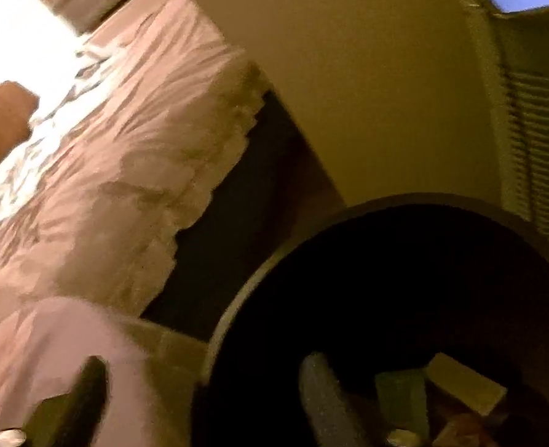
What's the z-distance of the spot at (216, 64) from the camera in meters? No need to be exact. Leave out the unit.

0.88

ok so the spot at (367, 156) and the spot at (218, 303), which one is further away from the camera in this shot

spot at (218, 303)

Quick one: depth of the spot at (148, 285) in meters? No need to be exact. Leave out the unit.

0.60

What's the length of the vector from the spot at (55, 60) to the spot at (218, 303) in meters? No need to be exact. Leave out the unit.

2.25

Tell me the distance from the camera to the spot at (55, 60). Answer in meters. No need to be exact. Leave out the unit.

2.06

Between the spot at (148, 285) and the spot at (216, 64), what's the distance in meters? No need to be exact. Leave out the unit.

0.58

